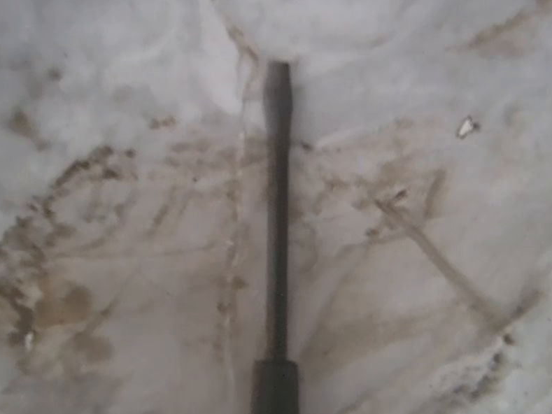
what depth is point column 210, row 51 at 0.091 metres
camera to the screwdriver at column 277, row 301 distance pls 0.087 metres
